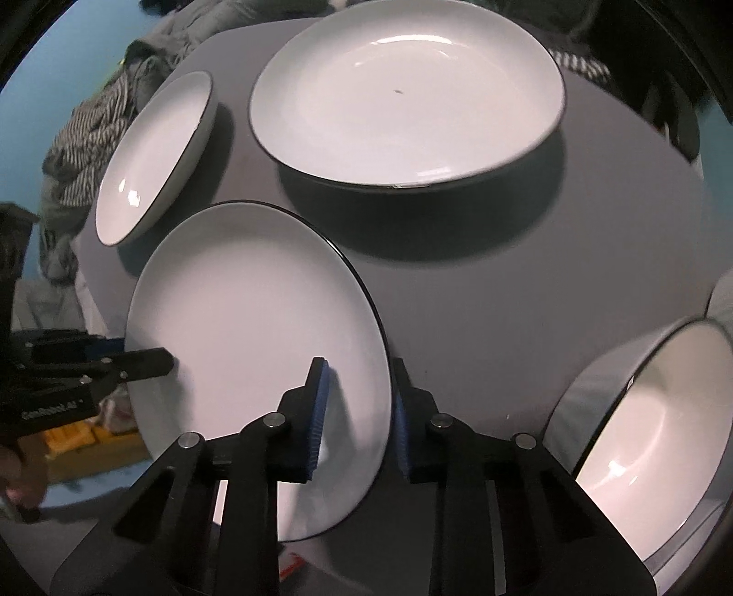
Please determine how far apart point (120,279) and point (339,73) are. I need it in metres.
0.260 m
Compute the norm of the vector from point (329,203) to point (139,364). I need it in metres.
0.139 m
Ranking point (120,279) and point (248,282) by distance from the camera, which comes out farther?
point (120,279)
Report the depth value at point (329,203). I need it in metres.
0.140 m
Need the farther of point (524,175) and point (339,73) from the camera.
point (339,73)
